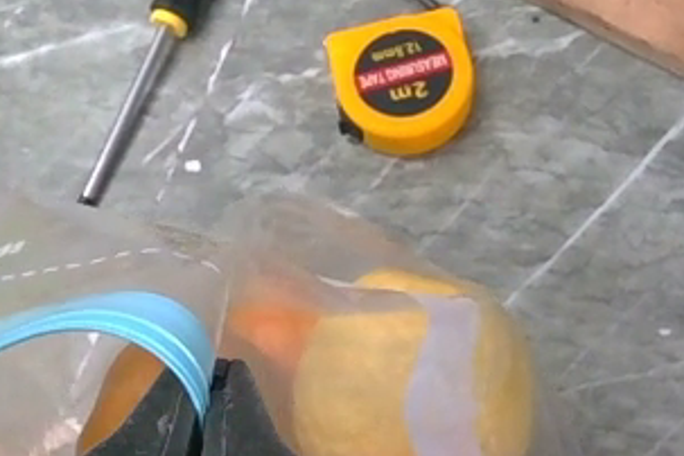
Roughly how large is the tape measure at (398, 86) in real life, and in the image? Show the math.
True size: about 5.5 cm
Opposite edges: (336, 99), (471, 72)
Size in the image = sqrt((471 - 336)^2 + (99 - 72)^2) = 138 px
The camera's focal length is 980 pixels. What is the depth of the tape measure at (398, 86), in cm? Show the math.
Depth = focal length * true size / size in the image = 980 * 5.5 / 138 = 39.1 cm
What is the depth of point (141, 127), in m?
0.439
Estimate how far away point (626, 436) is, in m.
0.358
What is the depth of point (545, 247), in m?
0.385
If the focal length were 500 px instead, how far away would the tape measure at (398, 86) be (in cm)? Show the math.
Depth = focal length * true size / size in the image = 500 * 5.5 / 138 = 19.9 cm
